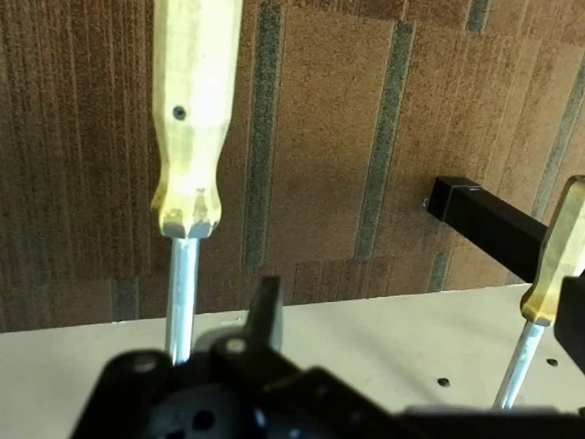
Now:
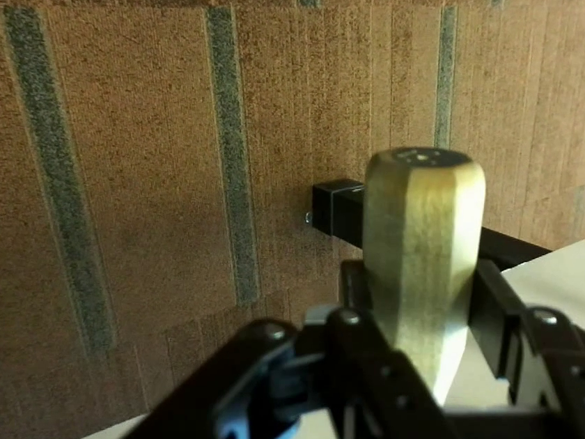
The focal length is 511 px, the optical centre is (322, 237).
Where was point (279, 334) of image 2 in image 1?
on the gripper
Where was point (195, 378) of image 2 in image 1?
on the gripper
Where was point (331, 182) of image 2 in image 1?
[451, 178]
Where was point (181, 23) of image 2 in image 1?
[375, 31]
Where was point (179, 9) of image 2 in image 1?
[376, 20]
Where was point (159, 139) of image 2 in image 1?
[334, 116]
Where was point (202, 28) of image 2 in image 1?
[388, 37]
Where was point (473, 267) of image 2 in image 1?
moved
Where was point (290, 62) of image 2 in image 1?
[447, 74]
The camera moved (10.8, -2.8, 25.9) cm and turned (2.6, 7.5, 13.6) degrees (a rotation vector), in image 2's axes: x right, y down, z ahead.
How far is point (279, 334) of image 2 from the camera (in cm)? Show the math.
In image 1: it moves with the camera, so can't triangulate
Estimated depth: about 11.9 cm
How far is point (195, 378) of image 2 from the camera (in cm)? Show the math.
In image 1: it moves with the camera, so can't triangulate
Estimated depth: about 10.3 cm
